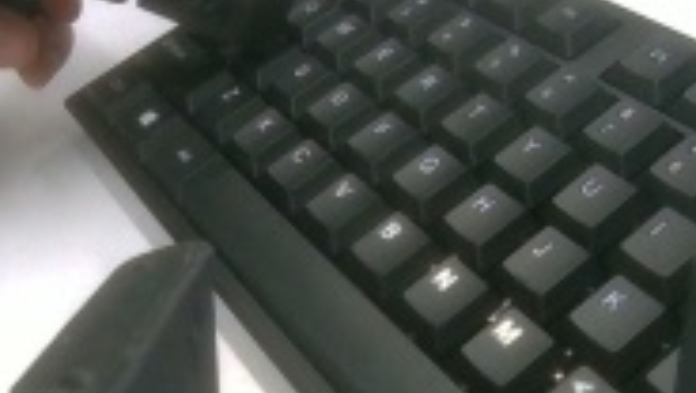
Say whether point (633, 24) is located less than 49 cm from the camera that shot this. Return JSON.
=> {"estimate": true}
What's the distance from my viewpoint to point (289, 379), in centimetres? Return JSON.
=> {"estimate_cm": 17.1}
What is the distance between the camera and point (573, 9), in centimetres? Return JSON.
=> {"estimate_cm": 21.5}
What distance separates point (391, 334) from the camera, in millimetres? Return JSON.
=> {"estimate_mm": 166}
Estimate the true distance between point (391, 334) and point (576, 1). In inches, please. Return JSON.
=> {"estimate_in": 4.2}
